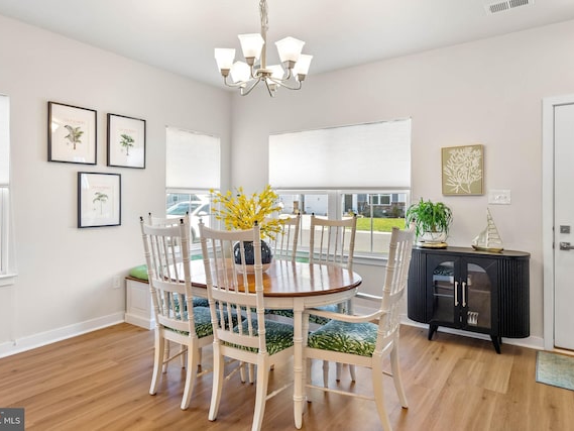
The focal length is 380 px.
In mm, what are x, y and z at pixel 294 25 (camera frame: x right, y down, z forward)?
(59, -1618, 3270)

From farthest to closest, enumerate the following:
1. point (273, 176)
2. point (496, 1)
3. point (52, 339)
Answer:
point (273, 176) → point (52, 339) → point (496, 1)

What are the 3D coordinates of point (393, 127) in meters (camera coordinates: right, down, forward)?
(1.13, -0.93, 4.07)

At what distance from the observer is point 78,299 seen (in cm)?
364

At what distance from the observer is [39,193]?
10.9 feet

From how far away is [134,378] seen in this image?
2.73 m

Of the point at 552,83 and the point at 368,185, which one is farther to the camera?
the point at 368,185

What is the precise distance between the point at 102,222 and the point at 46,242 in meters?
0.54

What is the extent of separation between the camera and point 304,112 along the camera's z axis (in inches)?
184

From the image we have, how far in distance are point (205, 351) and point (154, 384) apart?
0.71 m

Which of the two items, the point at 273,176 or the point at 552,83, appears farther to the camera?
the point at 273,176

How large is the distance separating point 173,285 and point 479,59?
337 centimetres

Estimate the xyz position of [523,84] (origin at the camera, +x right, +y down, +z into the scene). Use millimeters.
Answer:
(2074, -1153, 3423)

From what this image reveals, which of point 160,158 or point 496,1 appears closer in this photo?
point 496,1

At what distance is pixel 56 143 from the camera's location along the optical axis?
3407mm

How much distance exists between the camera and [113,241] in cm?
394

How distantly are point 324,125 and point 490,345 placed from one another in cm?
281

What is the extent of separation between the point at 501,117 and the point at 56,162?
405 cm

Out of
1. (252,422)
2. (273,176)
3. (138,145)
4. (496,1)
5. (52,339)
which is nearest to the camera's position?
(252,422)

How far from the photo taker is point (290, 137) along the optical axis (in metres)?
4.81

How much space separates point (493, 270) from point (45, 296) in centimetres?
392

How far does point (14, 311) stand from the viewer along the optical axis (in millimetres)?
3179

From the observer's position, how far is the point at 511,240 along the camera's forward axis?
11.5ft
